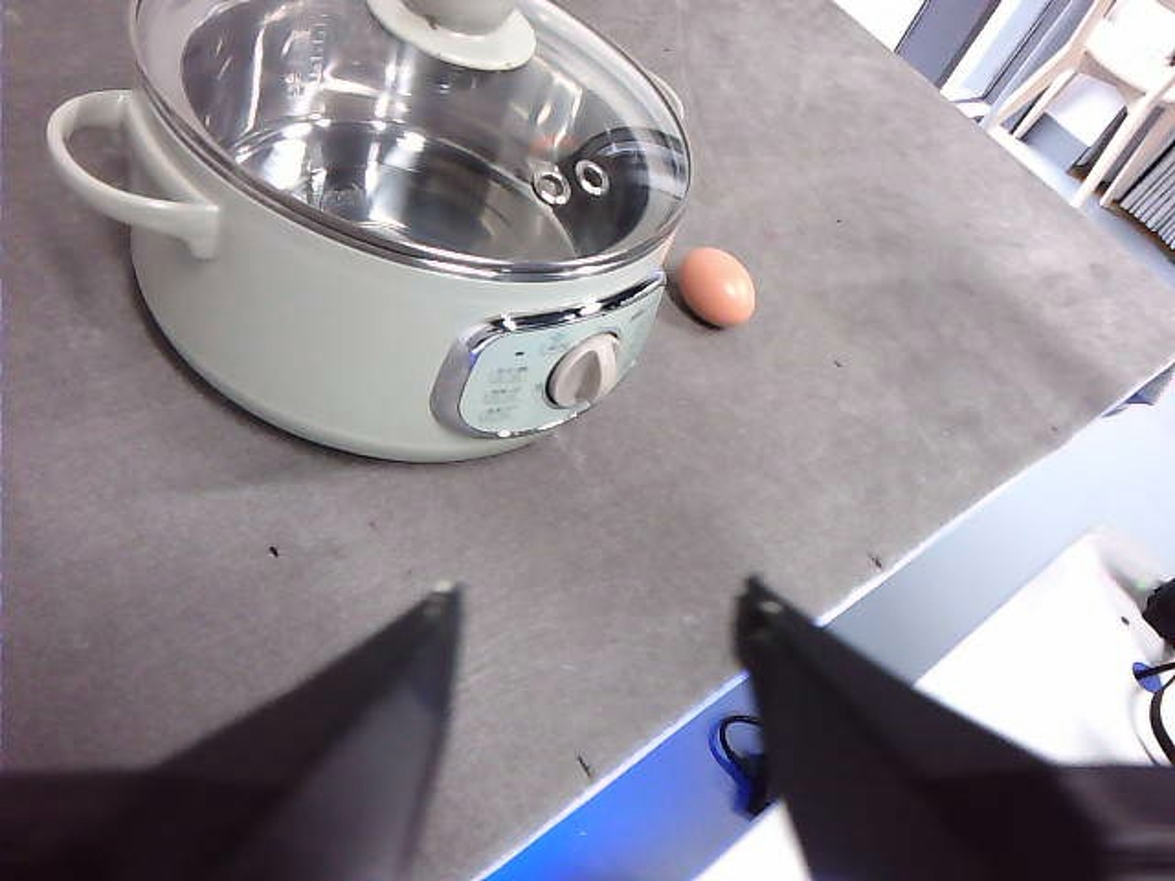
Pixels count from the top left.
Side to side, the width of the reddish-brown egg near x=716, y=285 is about 5 cm.
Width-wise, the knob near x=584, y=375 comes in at 4 cm.
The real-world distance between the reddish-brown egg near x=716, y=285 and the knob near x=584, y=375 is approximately 21 cm.
